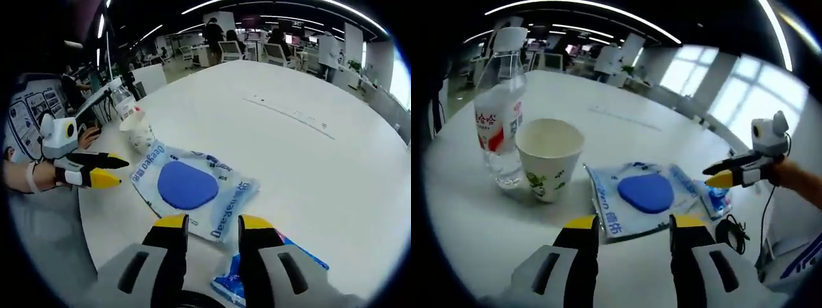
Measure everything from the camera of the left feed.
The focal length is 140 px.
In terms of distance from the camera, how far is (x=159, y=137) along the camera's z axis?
1.049 ft

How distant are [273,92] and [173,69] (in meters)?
4.963

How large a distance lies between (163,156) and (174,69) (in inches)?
198.10

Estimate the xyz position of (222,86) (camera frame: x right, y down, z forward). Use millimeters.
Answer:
(40, -264, 468)

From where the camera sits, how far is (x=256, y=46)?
2.463 metres

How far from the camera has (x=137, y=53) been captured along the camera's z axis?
11.447 ft

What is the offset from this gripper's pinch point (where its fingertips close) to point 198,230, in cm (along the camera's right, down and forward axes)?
(-2.8, 4.1, 2.7)

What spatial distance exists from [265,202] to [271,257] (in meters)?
0.137

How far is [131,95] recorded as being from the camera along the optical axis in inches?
9.98

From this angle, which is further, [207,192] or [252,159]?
[252,159]

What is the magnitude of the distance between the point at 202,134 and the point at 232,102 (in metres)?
0.159

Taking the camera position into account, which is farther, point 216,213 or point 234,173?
point 234,173

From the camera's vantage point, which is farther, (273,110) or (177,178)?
(273,110)

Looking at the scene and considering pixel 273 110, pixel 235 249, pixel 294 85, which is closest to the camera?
pixel 235 249

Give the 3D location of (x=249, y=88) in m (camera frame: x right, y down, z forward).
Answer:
(0.136, -0.247, 0.435)

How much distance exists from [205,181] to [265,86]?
43.9cm

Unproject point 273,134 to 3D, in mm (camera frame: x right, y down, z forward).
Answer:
(130, -45, 265)

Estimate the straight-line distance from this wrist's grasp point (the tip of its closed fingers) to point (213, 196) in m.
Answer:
0.062

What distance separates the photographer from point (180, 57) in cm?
403.9

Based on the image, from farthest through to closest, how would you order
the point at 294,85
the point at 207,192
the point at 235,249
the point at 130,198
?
the point at 294,85
the point at 130,198
the point at 207,192
the point at 235,249

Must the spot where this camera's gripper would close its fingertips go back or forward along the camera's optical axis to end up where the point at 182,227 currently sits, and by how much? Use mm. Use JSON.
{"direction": "back", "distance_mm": 39}

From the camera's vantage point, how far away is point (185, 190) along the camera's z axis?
0.200 metres

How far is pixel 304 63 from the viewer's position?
5.769 ft

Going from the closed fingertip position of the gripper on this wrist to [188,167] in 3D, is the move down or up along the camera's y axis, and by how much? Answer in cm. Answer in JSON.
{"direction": "up", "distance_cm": 3.7}

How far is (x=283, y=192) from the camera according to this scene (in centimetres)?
18.3

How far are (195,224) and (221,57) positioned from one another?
3.538 m

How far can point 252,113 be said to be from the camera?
12.80 inches
